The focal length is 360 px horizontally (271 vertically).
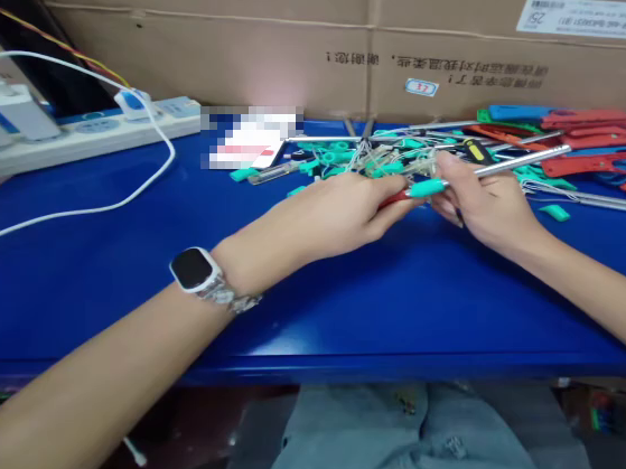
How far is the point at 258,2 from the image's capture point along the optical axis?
352mm

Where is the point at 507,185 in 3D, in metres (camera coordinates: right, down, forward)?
(0.147, -0.046, 0.248)

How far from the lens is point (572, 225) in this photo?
33.9cm

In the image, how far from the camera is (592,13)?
0.275 m

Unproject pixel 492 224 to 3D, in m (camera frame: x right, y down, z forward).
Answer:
(0.131, -0.006, 0.250)

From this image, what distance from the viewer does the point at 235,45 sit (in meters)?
0.413

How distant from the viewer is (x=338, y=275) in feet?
1.067

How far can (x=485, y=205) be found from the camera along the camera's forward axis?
247 millimetres

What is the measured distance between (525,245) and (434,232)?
3.29 inches

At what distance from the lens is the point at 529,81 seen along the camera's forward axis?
379 mm

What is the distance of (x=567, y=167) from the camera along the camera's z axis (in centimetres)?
36.6

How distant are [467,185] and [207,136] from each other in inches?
15.37

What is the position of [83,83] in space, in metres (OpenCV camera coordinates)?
(-0.305, -0.273, 0.532)

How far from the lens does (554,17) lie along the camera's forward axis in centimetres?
28.8
